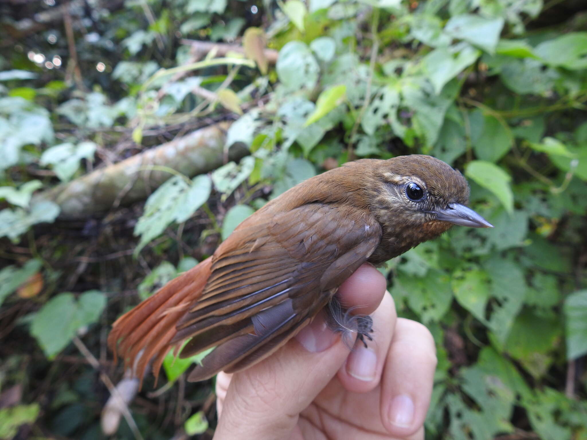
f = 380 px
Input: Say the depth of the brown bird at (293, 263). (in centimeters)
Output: roughly 13 cm
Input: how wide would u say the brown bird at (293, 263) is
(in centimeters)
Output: roughly 6 cm
